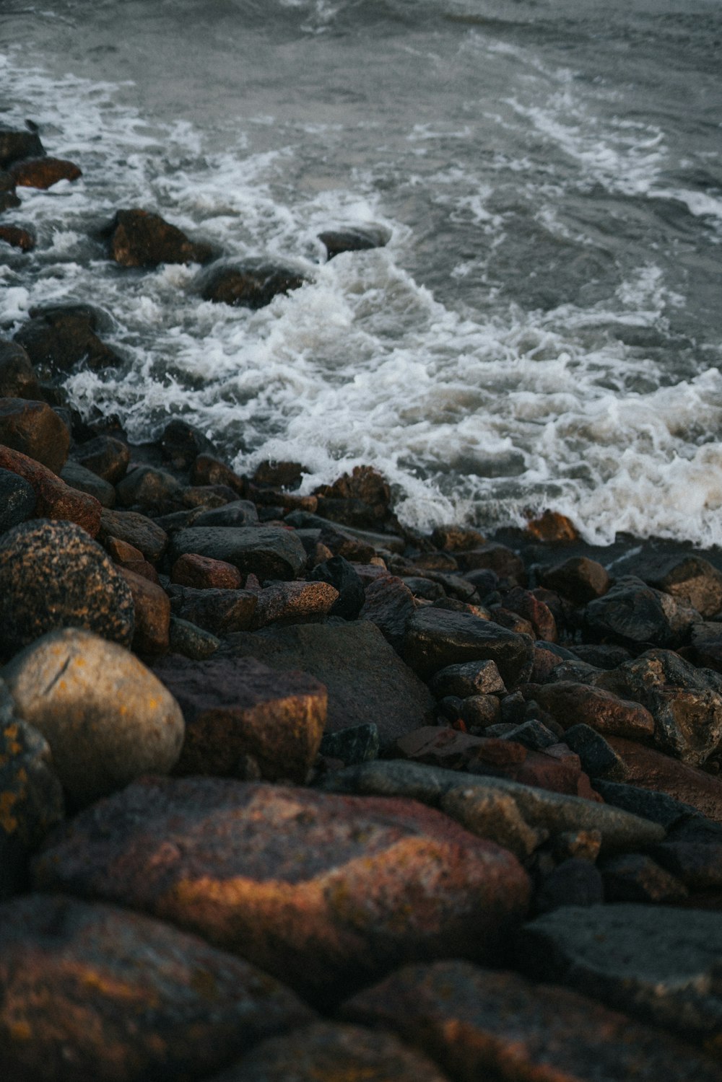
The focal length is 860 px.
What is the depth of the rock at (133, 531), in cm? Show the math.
Edges: (100, 519), (166, 546)
True size ≈ 35.1 cm
Size in pixels = √((166 − 100)² + (546 − 519)²) = 71 px
Depth = focal length × true size ÷ size in pixels = 860 × 35.1 ÷ 71 = 425.2 cm
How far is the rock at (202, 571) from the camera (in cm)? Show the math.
Edges: (172, 566), (242, 581)
True size ≈ 33.0 cm
Size in pixels = √((242 − 172)² + (581 − 566)²) = 72 px
Depth = focal length × true size ÷ size in pixels = 860 × 33.0 ÷ 72 = 394.2 cm
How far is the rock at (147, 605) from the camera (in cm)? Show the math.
Edges: (133, 571), (150, 655)
True size ≈ 30.9 cm
Size in pixels = √((150 − 133)² + (655 − 571)²) = 86 px
Depth = focal length × true size ÷ size in pixels = 860 × 30.9 ÷ 86 = 309.0 cm
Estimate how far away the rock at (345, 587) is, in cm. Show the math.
Edges: (322, 562), (356, 618)
True size ≈ 31.7 cm
Size in pixels = √((356 − 322)² + (618 − 562)²) = 66 px
Depth = focal length × true size ÷ size in pixels = 860 × 31.7 ÷ 66 = 413.1 cm
